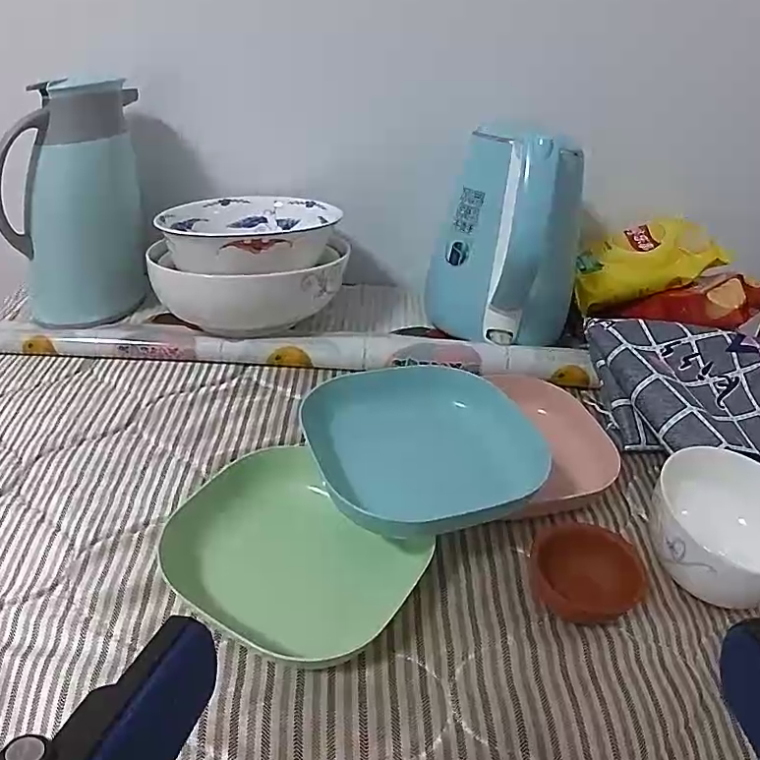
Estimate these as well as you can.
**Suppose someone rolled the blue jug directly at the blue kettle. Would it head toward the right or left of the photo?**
right

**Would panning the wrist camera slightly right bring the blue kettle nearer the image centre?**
yes

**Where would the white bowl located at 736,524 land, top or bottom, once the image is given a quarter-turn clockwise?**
bottom

